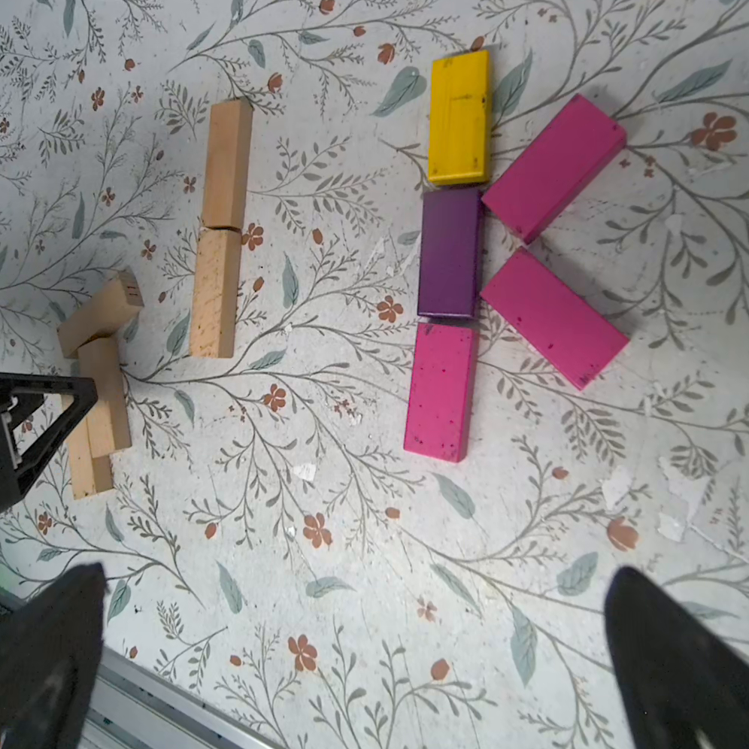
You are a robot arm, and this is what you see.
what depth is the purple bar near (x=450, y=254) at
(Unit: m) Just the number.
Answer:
0.250
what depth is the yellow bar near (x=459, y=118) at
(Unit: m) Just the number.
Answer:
0.253
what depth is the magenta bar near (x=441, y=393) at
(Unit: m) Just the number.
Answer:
0.246
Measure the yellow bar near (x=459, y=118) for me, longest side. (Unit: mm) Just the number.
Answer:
62
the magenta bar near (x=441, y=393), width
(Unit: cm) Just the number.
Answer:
3.0
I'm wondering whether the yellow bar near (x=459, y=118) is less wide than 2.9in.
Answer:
yep
